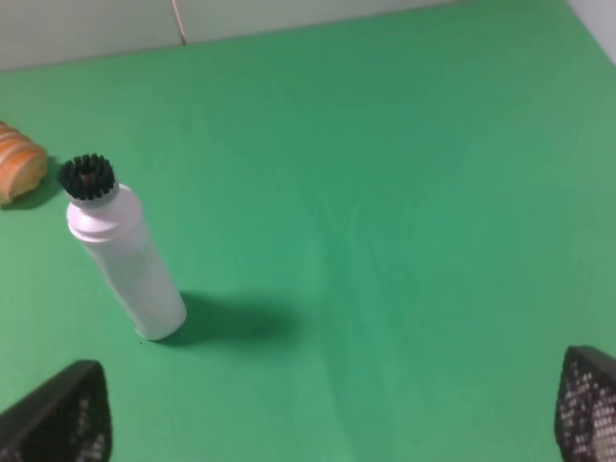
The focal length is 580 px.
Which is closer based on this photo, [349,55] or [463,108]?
[463,108]

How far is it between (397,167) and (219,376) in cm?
23.4

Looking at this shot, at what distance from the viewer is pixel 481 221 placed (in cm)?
44.9

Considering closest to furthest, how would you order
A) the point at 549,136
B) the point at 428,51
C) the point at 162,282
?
the point at 162,282 → the point at 549,136 → the point at 428,51

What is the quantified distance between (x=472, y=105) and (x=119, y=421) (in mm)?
403

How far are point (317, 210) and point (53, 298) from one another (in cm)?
21.4

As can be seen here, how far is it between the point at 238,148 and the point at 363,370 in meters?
0.253

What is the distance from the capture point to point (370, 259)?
435 millimetres

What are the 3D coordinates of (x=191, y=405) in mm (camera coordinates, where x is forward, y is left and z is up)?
(372, 73, -109)

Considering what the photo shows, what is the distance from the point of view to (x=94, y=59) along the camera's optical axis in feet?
2.157

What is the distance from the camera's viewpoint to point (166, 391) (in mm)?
381

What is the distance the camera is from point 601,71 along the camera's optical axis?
56.1cm

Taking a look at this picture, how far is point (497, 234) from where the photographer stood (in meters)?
0.439

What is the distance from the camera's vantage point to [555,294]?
0.400m

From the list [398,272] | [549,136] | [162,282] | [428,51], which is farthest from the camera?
[428,51]

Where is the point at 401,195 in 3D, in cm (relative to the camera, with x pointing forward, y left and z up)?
(47.6, -7.9, 3.2)

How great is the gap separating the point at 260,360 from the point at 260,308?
42mm

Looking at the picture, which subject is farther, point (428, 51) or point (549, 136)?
point (428, 51)

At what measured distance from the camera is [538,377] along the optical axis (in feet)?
1.185

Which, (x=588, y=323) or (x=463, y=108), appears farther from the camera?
(x=463, y=108)

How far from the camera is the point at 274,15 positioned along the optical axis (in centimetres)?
63.9

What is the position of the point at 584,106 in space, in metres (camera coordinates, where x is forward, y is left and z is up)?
(0.528, -0.252, 0.116)

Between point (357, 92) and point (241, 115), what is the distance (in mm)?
117
